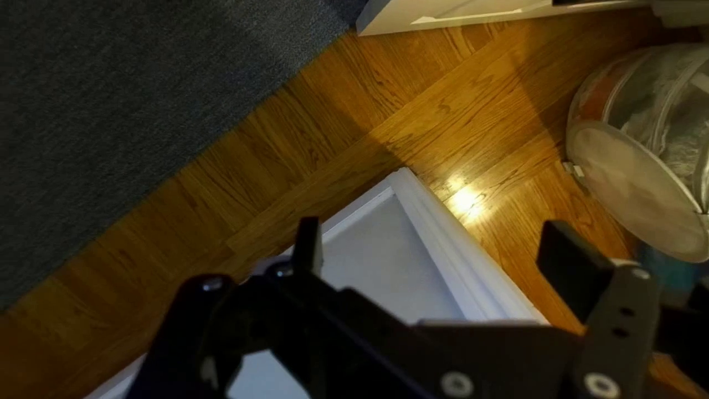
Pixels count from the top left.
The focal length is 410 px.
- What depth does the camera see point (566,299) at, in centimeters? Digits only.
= 14
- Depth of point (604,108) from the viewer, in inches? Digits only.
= 41
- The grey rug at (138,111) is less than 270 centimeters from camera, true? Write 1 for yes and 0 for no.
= 1
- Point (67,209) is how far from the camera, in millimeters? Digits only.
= 1174
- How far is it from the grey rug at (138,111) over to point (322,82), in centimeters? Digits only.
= 51
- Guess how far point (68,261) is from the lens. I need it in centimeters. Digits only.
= 122
